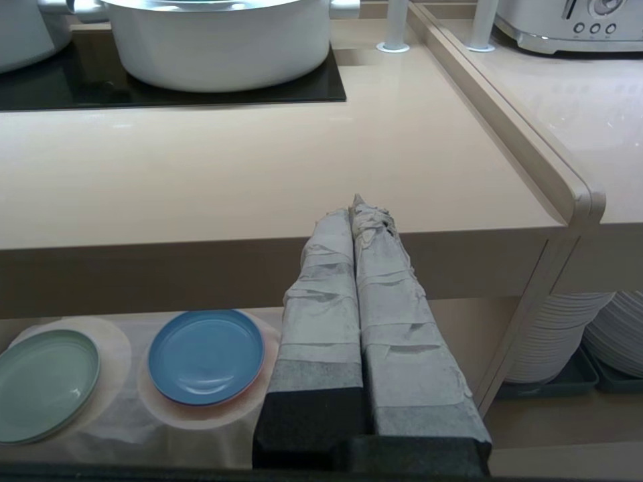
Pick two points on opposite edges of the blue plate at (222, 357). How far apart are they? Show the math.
Physical size: about 19.1 cm
Opposite edges: (148, 359), (263, 356)
Size in pixels = sqrt((263 - 148)^2 + (359 - 356)^2) = 115 px
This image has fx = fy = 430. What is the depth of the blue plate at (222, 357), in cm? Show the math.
Distance from the camera = focal length * physical size / size in pixels = 430 * 19.1 / 115 = 71.4 cm
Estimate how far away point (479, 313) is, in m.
0.56
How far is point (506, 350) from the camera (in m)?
0.52
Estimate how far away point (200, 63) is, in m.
0.53
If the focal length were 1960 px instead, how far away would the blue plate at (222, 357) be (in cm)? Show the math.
Distance from the camera = focal length * physical size / size in pixels = 1960 * 19.1 / 115 = 325.5 cm
